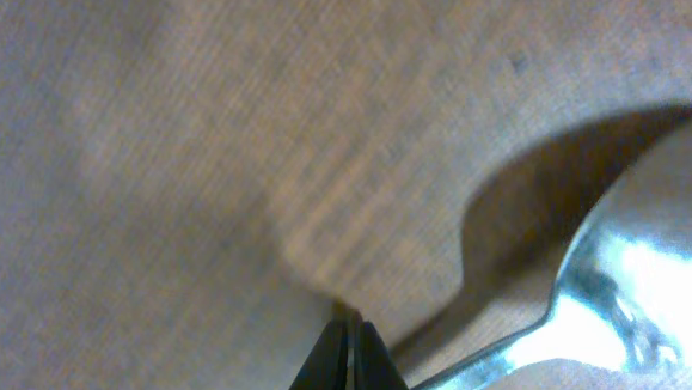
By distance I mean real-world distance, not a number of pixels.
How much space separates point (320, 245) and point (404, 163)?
2.7 cm

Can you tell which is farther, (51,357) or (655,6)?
(51,357)

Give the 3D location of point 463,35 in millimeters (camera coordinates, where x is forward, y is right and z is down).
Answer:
(81, 24, -33)

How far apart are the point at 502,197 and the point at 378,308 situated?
0.127ft

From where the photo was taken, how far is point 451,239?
89mm

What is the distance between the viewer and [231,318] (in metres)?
0.097

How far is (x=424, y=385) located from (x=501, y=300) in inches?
1.12

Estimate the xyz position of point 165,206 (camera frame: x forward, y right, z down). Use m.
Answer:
(0.092, -0.043, 0.003)

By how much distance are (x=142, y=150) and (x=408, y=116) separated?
0.062 metres

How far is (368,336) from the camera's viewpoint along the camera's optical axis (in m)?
0.081

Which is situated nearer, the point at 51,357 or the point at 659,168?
the point at 659,168

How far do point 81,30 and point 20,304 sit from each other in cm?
7.2

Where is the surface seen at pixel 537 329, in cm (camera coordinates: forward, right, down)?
(9.0, 4.5, 3.2)

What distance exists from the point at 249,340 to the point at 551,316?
2.88 inches

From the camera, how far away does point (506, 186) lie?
86 millimetres

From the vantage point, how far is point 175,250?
0.309 ft

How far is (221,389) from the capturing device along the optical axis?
0.101 m

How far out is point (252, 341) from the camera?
97 mm

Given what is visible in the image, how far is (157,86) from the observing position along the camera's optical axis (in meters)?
0.087

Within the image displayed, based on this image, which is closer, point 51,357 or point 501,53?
point 501,53

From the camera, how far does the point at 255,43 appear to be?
84 mm
